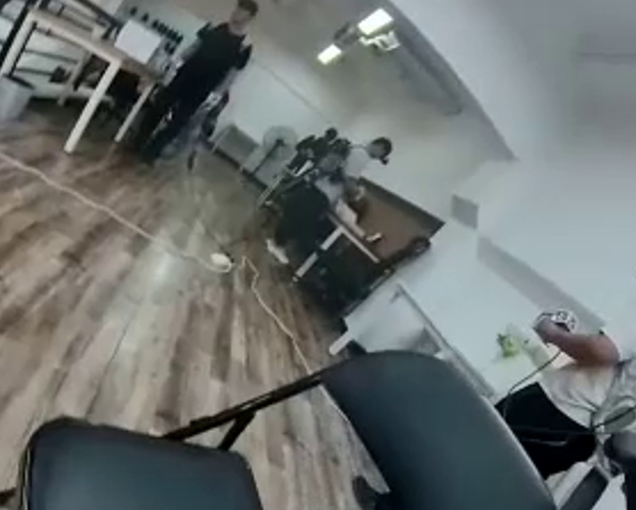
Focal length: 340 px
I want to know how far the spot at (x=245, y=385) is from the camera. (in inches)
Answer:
about 57.9in
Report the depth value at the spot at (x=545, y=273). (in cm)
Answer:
about 233.7cm
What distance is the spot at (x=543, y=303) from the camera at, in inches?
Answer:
about 89.4in
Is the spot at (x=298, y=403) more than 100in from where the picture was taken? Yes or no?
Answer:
no
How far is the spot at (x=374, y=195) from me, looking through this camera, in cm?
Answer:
about 553.4cm
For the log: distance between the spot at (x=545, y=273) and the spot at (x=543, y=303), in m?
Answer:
about 0.211m
